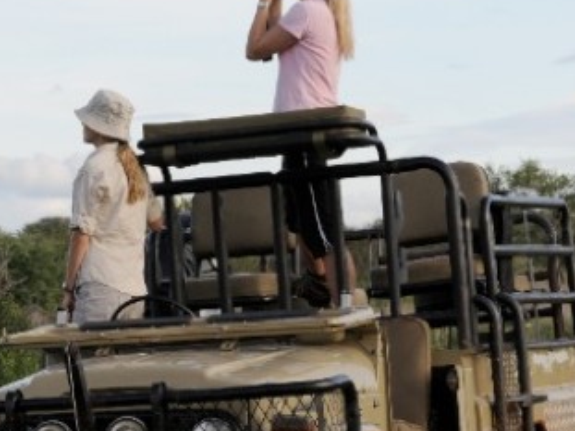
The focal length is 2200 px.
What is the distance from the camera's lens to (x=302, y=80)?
31.6 ft

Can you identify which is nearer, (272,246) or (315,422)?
(315,422)

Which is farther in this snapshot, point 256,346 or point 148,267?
point 148,267

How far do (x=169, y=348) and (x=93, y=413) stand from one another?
868 mm

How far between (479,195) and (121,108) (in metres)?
1.61

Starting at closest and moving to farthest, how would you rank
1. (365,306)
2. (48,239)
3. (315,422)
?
(315,422)
(365,306)
(48,239)

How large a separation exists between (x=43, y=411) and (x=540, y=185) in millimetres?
39094

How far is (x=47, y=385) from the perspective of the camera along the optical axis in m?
7.51

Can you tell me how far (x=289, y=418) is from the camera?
695cm

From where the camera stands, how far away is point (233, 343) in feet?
25.9

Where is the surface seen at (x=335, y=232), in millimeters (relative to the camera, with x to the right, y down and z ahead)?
(188, 65, 8606)

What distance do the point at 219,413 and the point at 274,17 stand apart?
122 inches

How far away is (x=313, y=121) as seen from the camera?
851 centimetres

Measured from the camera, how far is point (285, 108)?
9.65 meters

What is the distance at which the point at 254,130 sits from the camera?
8.59 m

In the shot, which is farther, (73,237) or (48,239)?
(48,239)

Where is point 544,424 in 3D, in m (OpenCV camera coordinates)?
(1.12, 0.91, 9.62)

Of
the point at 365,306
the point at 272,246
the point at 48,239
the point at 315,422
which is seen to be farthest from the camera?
the point at 48,239

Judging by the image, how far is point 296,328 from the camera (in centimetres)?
771

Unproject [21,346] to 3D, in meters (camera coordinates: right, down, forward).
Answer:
(-0.99, 0.49, 8.15)

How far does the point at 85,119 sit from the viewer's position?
29.9 feet

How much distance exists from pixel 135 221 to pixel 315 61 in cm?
115

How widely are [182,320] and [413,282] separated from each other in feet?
6.17
